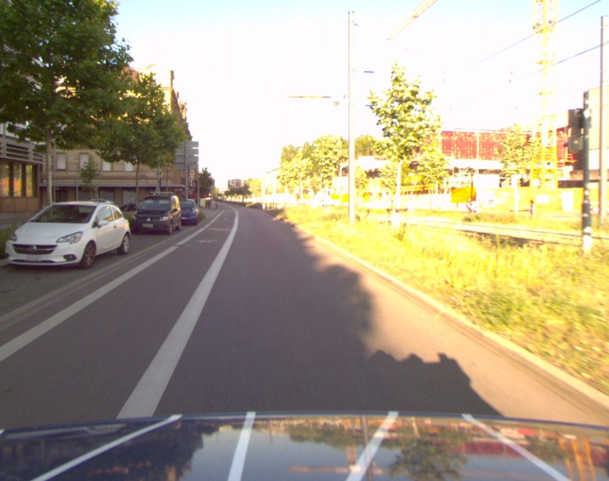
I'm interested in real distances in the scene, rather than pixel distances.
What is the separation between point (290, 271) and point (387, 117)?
676 cm

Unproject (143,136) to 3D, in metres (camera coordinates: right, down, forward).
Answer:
(-8.50, -5.43, 20.71)

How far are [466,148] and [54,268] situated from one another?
6711cm

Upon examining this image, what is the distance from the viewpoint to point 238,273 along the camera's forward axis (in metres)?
9.24

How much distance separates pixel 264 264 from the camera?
10649 mm

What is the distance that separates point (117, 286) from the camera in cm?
786

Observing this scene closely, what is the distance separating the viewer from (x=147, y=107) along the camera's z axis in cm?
2163

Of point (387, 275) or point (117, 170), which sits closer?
point (387, 275)

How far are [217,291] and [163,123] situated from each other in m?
18.1

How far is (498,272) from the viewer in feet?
30.8

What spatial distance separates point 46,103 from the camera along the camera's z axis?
11.8m

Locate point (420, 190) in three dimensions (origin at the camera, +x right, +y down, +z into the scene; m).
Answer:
(16.89, -7.70, 65.09)

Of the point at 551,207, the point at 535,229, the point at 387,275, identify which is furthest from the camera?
the point at 551,207

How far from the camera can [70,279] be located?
8.25 metres

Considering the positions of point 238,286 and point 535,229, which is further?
point 535,229

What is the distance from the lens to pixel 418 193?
66008 mm

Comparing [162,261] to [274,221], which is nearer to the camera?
[162,261]

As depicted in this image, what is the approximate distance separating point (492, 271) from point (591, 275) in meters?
1.70

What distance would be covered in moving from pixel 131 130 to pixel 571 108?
71.5m

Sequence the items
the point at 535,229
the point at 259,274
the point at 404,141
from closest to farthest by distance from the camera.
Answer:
the point at 259,274
the point at 404,141
the point at 535,229

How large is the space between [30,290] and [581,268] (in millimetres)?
10136

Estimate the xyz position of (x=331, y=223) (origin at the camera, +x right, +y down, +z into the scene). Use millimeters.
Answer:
(1050, -779, 18857)

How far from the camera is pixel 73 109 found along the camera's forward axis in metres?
11.5
